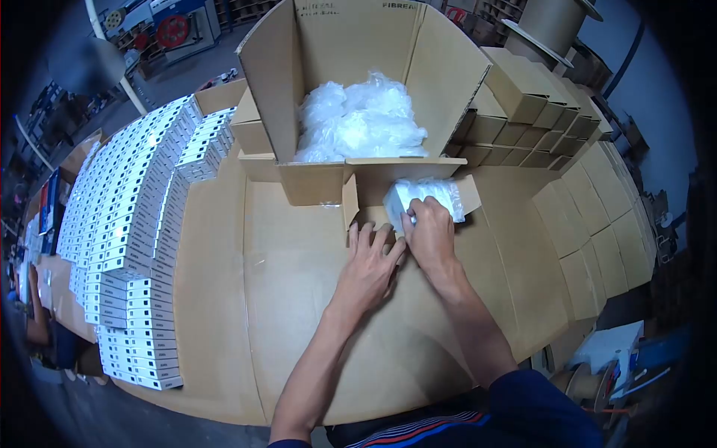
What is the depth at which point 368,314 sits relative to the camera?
424mm

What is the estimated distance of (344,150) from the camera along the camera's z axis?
0.445 m

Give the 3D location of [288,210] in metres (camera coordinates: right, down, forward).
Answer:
(-0.146, -0.032, 0.505)

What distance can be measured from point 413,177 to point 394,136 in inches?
4.04

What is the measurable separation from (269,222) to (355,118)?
0.293 m

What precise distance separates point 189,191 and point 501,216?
0.922m

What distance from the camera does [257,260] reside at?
0.455 metres

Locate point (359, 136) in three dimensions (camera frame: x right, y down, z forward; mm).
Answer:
(13, -170, 426)

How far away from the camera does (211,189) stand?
20.69 inches

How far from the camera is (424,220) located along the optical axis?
319mm

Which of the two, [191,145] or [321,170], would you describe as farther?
[191,145]

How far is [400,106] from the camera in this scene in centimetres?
52.9

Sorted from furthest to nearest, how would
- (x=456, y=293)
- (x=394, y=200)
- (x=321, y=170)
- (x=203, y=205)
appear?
1. (x=203, y=205)
2. (x=394, y=200)
3. (x=321, y=170)
4. (x=456, y=293)

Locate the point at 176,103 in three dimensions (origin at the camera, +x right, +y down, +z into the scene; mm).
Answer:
(-466, -320, 411)

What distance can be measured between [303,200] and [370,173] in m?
0.161

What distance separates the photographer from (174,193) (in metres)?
0.449

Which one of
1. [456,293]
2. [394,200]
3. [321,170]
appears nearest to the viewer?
[456,293]

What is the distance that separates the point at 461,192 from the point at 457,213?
4.2cm

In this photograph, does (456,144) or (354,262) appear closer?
(354,262)

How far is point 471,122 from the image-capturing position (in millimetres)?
434

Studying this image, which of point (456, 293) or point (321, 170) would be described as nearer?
point (456, 293)

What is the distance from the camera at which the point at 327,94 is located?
18.24 inches

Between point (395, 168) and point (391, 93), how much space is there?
0.922ft
